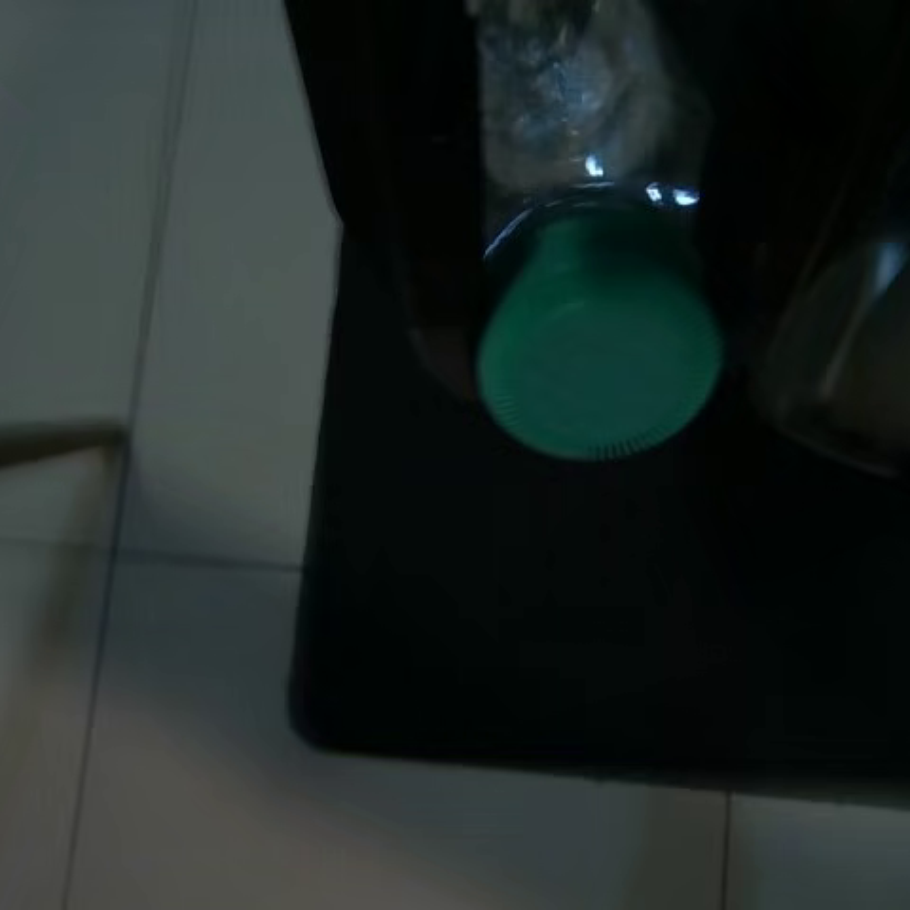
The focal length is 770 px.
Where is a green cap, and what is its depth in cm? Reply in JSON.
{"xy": [601, 342], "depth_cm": 8.2}
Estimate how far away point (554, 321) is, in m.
0.080
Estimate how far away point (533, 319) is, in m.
0.081
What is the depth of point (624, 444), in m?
0.092
